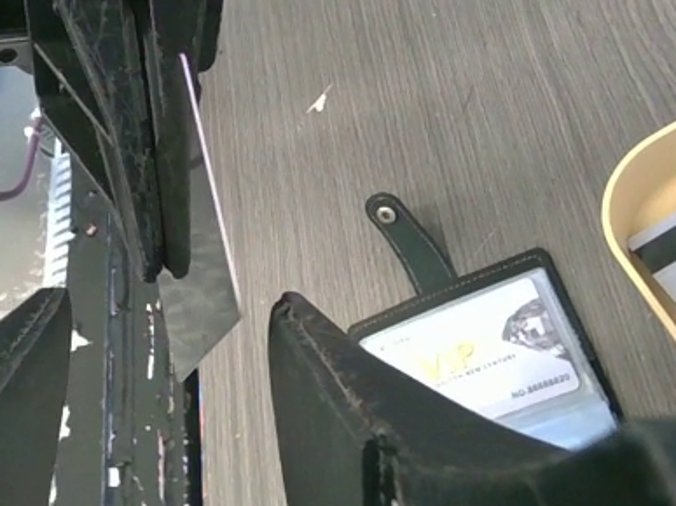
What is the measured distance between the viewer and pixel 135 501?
0.429m

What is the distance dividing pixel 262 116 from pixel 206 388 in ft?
0.588

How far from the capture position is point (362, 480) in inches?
2.89

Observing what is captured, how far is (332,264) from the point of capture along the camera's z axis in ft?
1.399

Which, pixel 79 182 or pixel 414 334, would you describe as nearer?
pixel 414 334

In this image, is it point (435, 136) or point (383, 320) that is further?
point (435, 136)

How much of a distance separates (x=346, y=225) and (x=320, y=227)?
0.053ft

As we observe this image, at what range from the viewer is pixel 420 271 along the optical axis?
0.397 metres

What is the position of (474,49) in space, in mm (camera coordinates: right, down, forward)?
(72, -112, 433)

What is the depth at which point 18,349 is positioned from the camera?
0.333ft

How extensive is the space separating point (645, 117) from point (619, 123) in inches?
0.42

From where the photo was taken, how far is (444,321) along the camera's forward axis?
0.378m

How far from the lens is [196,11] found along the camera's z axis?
0.605 ft

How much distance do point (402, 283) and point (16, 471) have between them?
320 mm

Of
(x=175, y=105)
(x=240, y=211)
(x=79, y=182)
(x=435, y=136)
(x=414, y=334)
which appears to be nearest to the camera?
(x=175, y=105)

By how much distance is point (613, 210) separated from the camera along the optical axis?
0.329 metres

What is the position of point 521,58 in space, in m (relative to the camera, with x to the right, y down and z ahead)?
(0.093, -0.102, 0.417)

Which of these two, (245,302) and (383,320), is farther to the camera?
(245,302)

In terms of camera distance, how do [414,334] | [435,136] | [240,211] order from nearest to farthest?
1. [414,334]
2. [435,136]
3. [240,211]

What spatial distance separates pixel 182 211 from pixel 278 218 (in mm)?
266

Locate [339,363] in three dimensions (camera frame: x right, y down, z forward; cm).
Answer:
(0.0, 1.5, 10.4)

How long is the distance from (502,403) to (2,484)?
0.292 meters

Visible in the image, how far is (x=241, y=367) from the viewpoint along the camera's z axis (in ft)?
1.406
